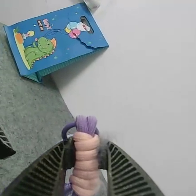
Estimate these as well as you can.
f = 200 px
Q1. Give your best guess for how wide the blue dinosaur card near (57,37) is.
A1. Something like 0.267 m.

